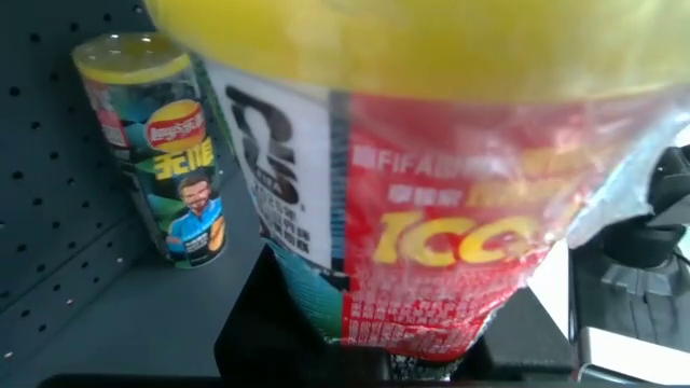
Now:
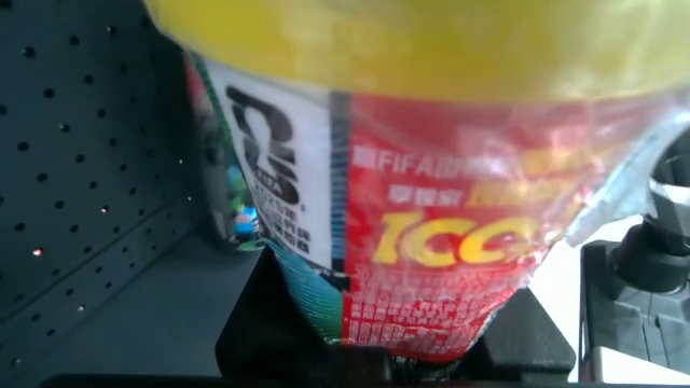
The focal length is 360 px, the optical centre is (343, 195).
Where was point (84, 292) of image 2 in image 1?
[42, 312]
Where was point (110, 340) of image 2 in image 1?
[74, 359]
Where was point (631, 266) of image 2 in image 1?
[617, 243]
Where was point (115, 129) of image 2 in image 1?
[56, 142]
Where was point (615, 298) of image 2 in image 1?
[601, 275]
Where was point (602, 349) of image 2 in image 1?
[589, 330]
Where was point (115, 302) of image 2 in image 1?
[81, 319]
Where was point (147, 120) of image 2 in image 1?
[92, 129]
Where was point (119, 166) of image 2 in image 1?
[65, 180]
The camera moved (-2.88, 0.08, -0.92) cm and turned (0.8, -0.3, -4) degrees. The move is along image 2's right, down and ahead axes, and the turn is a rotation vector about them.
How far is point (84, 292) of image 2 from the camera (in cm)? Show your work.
In image 1: (42, 312)
Lens distortion: small
Corrected for the turn = (42, 312) rotated by (-0.8, 0.3, 4) degrees = (36, 296)
Shift in x = 36 - 84 = -48 px
Pixels from centre = 36 - 343 = -307 px
Depth = (focal length * move right - pixels from centre * move ahead) / shift = (360 * (-2.88) - (-307) * (-0.92)) / (-48) = (-1036.8 - 282.44) / (-48) = -1319.24 / (-48) = 27.5 cm
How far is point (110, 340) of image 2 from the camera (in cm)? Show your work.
In image 1: (74, 359)
Lens distortion: small
Corrected for the turn = (74, 359) rotated by (-0.8, 0.3, 4) degrees = (64, 345)
Shift in x = 64 - 110 = -46 px
Pixels from centre = 64 - 343 = -279 px
Depth = (focal length * move right - pixels from centre * move ahead) / shift = (360 * (-2.88) - (-279) * (-0.92)) / (-46) = (-1036.8 - 256.68) / (-46) = -1293.48 / (-46) = 28.1 cm
